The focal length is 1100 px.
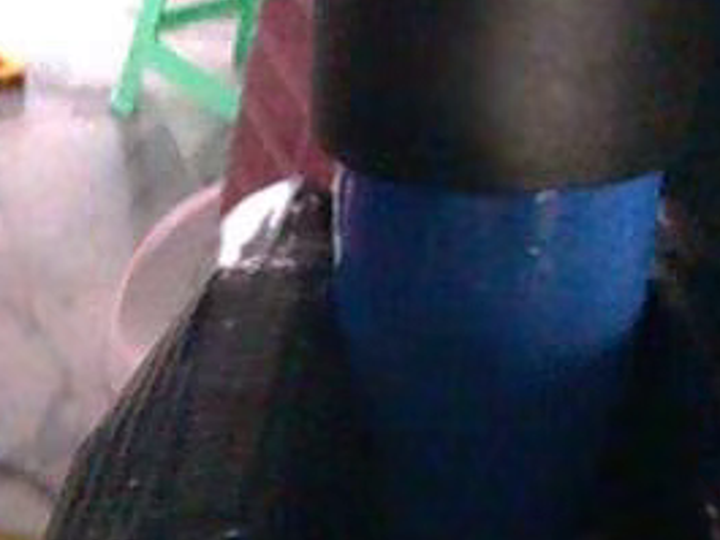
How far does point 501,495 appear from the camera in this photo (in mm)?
74

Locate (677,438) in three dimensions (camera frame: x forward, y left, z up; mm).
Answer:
(67, -19, -10)

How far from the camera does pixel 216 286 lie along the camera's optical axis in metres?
0.07

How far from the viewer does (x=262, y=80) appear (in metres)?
0.62

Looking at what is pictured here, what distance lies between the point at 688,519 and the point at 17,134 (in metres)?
1.35

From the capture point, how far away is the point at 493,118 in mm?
60

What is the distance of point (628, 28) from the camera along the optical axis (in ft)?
0.20

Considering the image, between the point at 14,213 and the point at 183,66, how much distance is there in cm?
26.2

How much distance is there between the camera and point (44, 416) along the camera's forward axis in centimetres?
101.9

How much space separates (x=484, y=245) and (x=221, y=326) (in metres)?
0.02

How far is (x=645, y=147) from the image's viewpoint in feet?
0.21

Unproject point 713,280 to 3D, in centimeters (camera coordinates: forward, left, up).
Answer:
(7.4, -2.4, -0.1)

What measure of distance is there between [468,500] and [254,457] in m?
0.02

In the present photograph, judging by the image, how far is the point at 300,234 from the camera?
79 millimetres

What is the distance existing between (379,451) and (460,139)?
23 millimetres

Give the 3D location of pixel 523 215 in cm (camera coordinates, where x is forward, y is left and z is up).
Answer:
(6.3, -0.9, 0.3)

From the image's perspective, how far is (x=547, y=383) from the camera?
6.9 centimetres
